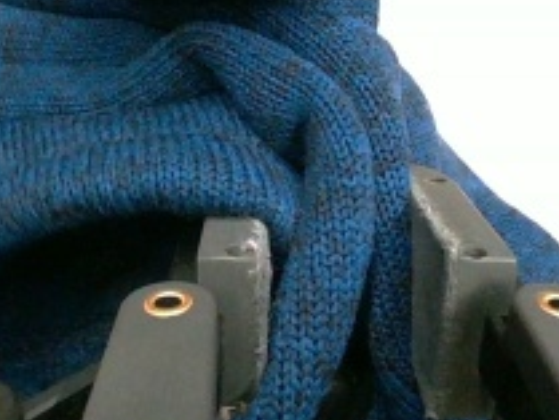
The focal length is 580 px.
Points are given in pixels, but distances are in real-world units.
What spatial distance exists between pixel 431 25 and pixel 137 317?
8.65 inches

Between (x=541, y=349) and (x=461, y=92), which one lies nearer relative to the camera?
(x=541, y=349)

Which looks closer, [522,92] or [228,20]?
[228,20]

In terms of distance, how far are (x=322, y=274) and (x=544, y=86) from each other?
200 mm

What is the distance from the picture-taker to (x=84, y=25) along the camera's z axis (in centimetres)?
10.6

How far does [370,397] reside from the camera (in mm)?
97

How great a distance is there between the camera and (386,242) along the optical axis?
0.095 metres

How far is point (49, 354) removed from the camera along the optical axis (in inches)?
4.03

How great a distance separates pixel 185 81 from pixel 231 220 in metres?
0.029

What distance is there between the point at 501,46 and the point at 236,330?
219 millimetres

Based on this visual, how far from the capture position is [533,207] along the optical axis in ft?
0.691

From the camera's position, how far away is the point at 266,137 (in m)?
0.096

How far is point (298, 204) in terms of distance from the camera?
3.61 inches

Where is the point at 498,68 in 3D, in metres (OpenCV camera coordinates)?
(0.093, -0.061, 0.244)

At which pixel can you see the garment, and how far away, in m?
(153,108), 0.100 m

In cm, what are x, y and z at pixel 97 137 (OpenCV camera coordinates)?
(-2.9, -1.2, 9.3)

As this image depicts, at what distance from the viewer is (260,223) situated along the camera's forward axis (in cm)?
8.9

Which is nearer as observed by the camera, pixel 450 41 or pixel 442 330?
pixel 442 330
